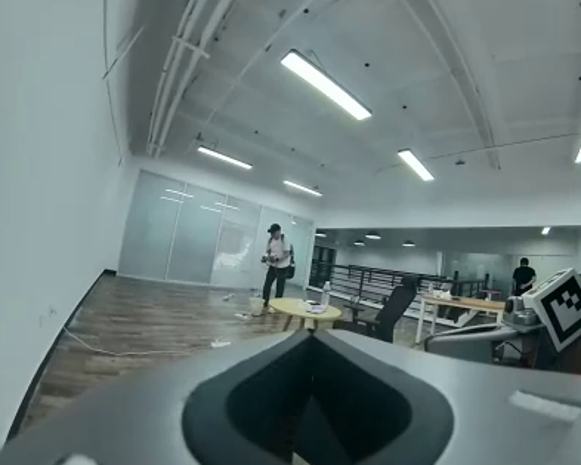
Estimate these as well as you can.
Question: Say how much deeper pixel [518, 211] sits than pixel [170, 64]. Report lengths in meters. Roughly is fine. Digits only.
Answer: 1.3

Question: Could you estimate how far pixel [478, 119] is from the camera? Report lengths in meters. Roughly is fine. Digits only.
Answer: 2.3

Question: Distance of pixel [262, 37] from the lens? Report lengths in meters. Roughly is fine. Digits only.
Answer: 2.2

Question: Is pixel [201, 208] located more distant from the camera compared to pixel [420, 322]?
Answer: Yes.

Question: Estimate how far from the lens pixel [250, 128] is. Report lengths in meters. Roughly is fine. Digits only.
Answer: 4.4

